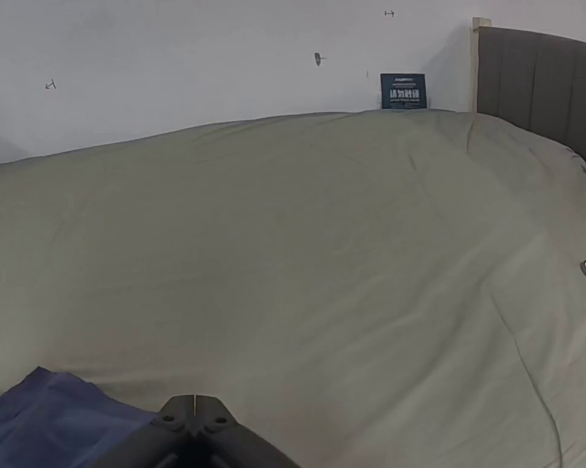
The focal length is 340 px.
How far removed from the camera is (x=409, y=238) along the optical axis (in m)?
0.46

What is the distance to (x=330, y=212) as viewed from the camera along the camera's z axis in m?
0.52

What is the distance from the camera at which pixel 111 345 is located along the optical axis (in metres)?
0.30

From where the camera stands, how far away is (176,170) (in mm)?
710

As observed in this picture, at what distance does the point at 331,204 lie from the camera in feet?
1.77

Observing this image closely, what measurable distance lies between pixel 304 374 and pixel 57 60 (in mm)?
1294

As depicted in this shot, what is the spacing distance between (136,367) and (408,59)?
1.24 m

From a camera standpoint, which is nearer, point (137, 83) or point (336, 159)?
point (336, 159)

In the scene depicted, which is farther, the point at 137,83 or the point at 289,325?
the point at 137,83

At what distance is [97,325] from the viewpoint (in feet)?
1.07

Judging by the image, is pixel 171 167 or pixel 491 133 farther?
pixel 491 133

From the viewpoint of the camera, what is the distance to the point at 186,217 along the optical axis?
0.53m

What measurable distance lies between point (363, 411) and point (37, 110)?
1.41m

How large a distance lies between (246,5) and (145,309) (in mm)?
1024

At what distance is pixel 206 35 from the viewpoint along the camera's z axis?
986 mm

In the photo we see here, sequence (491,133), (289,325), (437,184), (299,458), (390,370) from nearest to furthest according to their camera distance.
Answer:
(299,458) → (390,370) → (289,325) → (437,184) → (491,133)

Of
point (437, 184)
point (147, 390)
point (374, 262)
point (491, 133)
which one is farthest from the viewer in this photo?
point (491, 133)

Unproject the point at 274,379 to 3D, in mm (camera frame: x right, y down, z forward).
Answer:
(-12, 127, 284)

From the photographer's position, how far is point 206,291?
0.38 m

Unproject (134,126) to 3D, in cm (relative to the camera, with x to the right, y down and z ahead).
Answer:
(-55.4, -39.9, 110.5)

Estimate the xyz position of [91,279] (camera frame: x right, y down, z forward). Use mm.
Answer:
(-264, 61, 394)

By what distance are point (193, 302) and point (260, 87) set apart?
934mm

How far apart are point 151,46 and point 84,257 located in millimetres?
874
